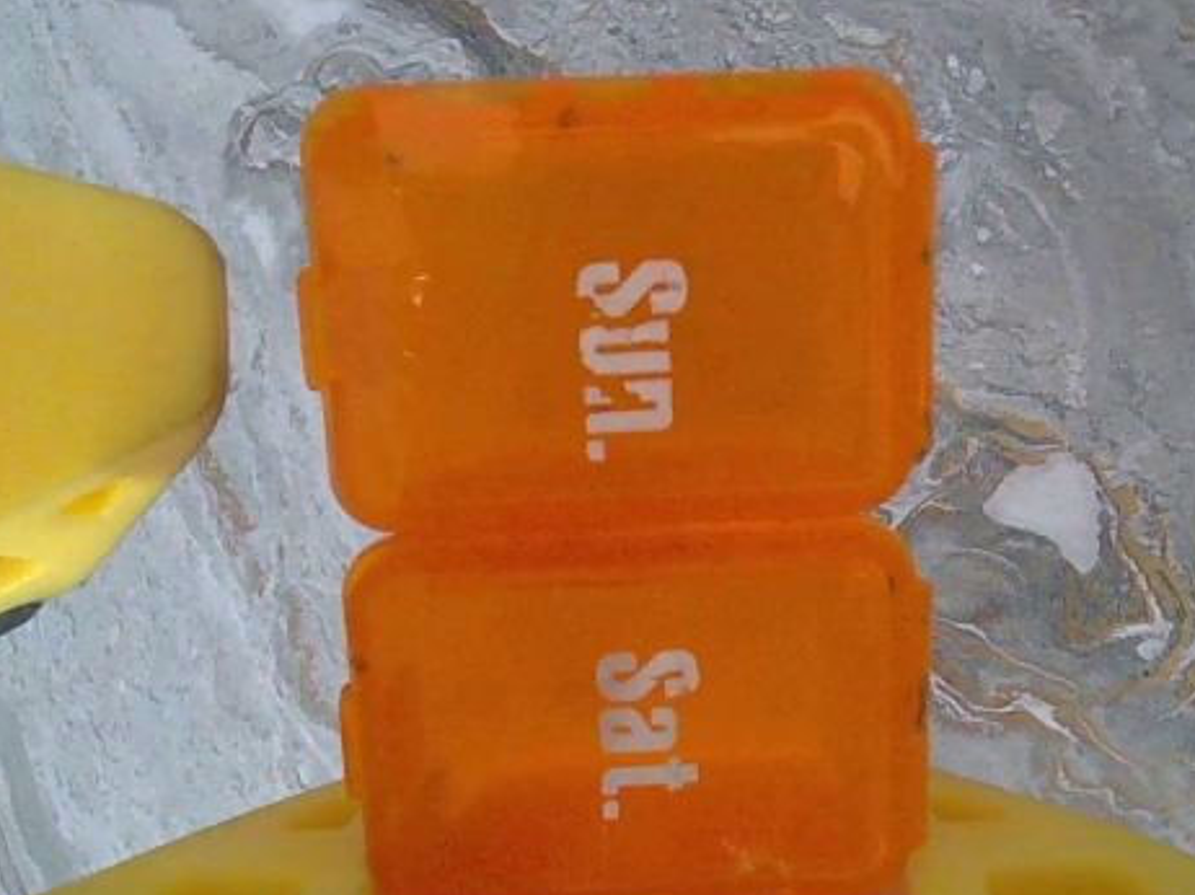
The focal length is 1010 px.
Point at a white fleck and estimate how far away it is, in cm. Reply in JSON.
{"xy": [1054, 505], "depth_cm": 18.6}
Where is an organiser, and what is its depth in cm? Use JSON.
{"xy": [619, 485], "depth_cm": 6.5}
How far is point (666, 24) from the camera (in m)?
0.229
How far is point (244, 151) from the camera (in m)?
0.269
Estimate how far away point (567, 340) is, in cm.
6.3
